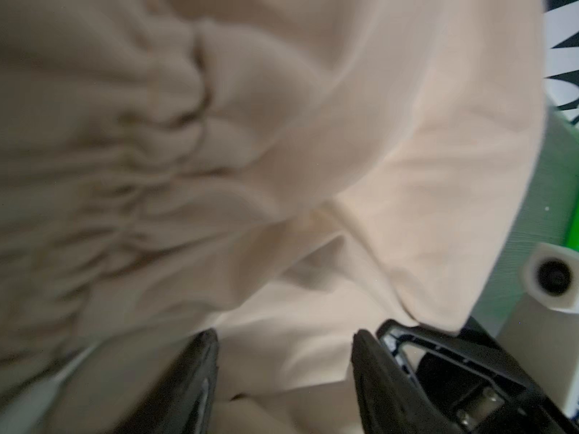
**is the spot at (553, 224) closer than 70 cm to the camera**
yes

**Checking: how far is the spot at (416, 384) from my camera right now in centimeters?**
Somewhere near 15.5 cm.

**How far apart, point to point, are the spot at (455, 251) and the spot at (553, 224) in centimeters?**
43.2 cm

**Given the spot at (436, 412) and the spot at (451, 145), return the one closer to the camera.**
The nearer one is the spot at (436, 412).

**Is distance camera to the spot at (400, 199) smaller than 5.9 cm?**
no

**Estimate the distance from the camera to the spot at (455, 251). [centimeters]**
The camera is 13.4 cm from the spot at (455, 251).

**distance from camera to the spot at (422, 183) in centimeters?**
The depth is 12.1 cm.

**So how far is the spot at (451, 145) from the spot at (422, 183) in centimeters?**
Best guess: 2.0 cm.

